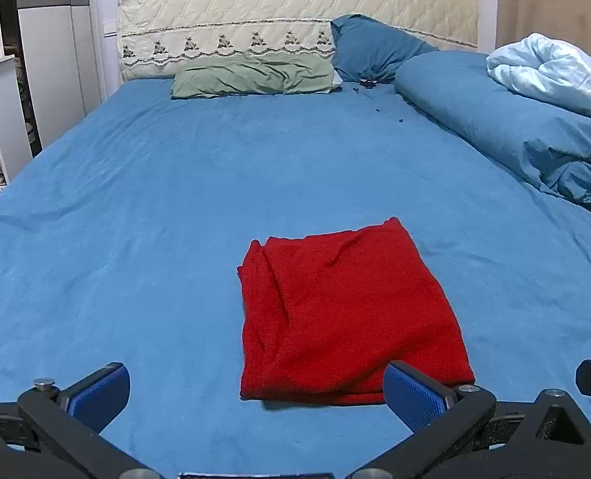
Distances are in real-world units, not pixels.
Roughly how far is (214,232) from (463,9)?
186.3 centimetres

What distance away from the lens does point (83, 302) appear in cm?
42.0

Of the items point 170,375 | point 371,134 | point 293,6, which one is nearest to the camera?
point 170,375

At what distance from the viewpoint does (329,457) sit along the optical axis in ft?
0.92

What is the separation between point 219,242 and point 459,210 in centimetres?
41.8

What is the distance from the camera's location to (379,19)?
5.329 ft

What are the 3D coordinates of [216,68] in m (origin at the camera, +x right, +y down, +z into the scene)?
(-0.284, -0.652, 1.368)

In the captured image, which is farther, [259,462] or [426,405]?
[259,462]

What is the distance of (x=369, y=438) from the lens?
0.30 metres

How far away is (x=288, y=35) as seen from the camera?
1.62m

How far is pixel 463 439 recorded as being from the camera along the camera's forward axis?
0.07 meters

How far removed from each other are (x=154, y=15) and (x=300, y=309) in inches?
67.44

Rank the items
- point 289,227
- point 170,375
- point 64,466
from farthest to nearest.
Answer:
1. point 289,227
2. point 170,375
3. point 64,466

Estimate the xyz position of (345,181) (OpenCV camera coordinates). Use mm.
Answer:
(95, -109, 730)

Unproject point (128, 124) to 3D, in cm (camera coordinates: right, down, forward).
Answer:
(-47.4, -34.5, 103.4)

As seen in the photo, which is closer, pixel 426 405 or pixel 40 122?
pixel 426 405

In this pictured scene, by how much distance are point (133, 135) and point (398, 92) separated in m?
0.99

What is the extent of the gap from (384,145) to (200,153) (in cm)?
43.6

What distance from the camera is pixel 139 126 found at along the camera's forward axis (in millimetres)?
1024

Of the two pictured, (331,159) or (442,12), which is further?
(442,12)

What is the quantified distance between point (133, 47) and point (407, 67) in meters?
1.20

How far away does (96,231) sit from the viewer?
0.56 metres

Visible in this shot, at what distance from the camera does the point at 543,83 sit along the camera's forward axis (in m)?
0.78
